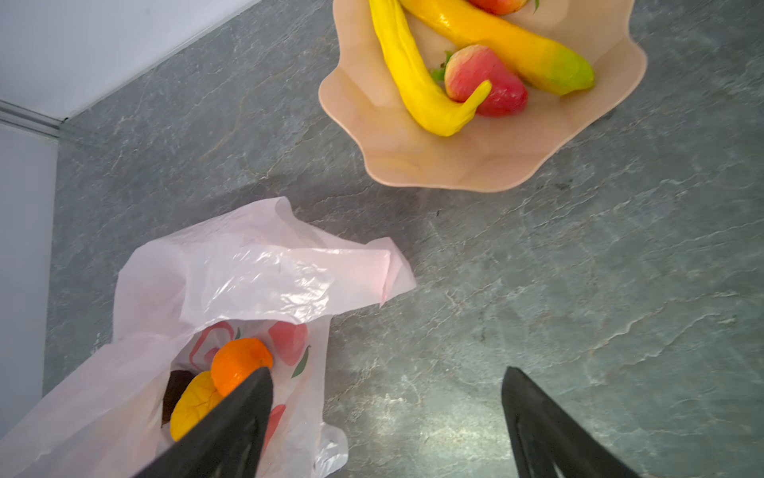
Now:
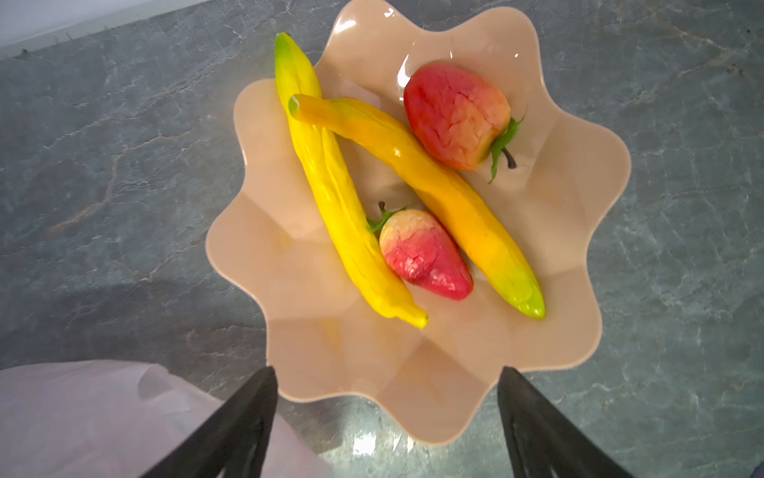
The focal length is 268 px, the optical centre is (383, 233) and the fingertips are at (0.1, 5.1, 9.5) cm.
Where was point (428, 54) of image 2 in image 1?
out of view
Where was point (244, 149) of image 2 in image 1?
[339, 36]
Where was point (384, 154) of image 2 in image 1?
[442, 20]
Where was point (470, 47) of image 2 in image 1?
out of view
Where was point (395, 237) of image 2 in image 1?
[458, 63]
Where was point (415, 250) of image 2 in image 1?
[474, 67]
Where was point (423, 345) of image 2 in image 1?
[489, 157]
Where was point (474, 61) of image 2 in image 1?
out of view
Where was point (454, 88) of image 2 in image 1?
out of view
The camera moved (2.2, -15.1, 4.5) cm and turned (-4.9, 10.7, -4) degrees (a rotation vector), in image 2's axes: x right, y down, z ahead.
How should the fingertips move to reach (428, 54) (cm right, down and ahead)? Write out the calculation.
In image 1: out of view, so can't triangulate
Depth by eye ≈ 19.0 cm
Right of the camera ≈ 3.2 cm
Down from the camera ≈ -11.8 cm
Offset = (right, down, depth) - fingertips = (3.2, -11.8, 19.0) - (0.1, 5.1, 9.5) = (3.1, -16.9, 9.5) cm
If I closed now, would that point be between the fingertips? no
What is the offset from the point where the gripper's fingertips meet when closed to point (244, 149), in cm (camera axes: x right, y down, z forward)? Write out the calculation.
In image 1: (339, 36)
Lens distortion: small, but non-square pixels can throw off triangulation
Depth by eye ≈ 19.0 cm
Right of the camera ≈ -9.9 cm
Down from the camera ≈ -5.5 cm
Offset = (right, down, depth) - fingertips = (-9.9, -5.5, 19.0) - (0.1, 5.1, 9.5) = (-10.0, -10.6, 9.5) cm
If I closed now, would that point be between the fingertips? no
